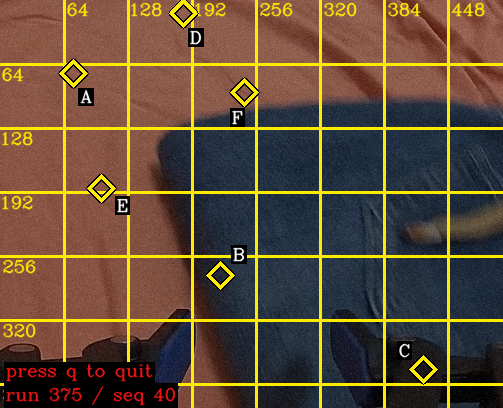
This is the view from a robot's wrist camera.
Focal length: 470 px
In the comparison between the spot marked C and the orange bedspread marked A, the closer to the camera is the spot marked C.
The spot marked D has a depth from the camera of 40.3 centimeters.
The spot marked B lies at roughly 21.5 centimeters from the camera.
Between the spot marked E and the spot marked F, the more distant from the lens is the spot marked F.
